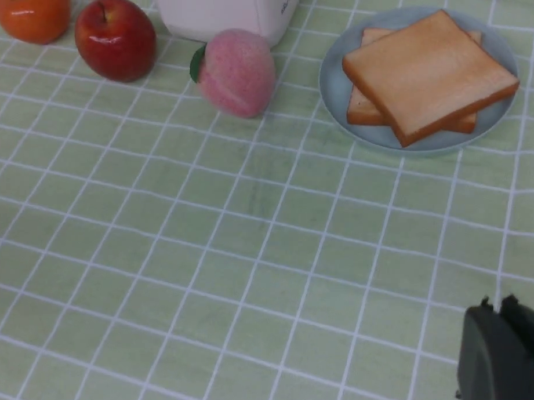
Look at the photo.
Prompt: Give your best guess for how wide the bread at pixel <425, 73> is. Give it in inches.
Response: That'd be about 5 inches.

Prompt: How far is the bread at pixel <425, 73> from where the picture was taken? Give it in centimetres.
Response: The bread at pixel <425, 73> sits about 48 centimetres away.

